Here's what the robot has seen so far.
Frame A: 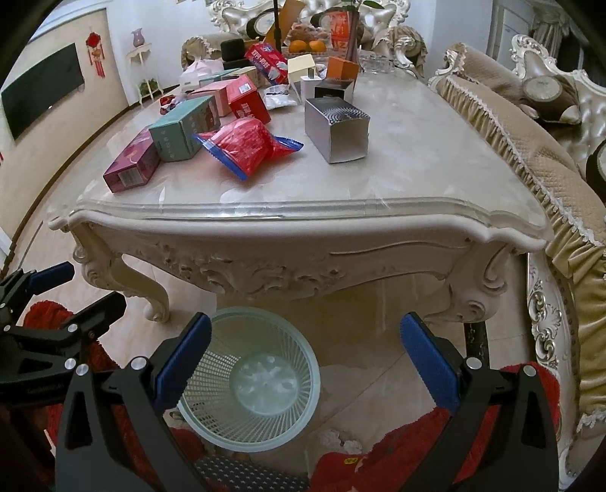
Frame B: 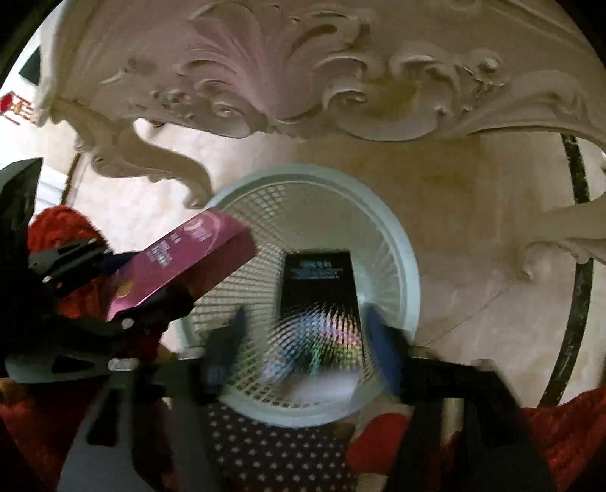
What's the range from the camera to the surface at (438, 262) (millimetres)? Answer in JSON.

{"answer_mm": 358}

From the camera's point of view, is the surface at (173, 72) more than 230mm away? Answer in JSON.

{"answer": false}

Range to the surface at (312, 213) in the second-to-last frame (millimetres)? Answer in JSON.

{"answer_mm": 171}

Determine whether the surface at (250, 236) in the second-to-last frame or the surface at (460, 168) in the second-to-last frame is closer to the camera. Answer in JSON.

{"answer": "surface at (250, 236) in the second-to-last frame"}

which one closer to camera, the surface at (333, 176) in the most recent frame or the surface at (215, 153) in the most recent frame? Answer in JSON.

{"answer": "surface at (333, 176) in the most recent frame"}

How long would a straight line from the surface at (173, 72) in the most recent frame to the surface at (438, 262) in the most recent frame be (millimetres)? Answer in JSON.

{"answer_mm": 433}

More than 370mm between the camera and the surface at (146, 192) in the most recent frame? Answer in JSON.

{"answer": true}

